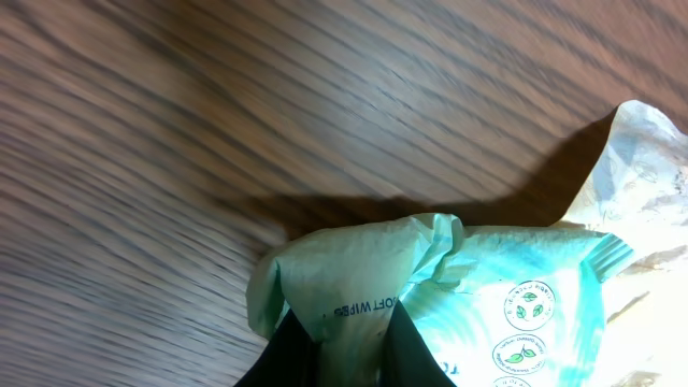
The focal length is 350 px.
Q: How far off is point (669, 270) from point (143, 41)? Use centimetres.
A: roughly 17.8 centimetres
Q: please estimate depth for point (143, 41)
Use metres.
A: I'd say 0.090 metres.
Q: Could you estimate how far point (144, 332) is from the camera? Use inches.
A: 4.5 inches.
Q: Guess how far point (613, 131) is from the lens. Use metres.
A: 0.122 metres.
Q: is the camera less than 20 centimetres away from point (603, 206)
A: yes
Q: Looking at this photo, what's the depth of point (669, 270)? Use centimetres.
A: Depth: 11.8 centimetres.
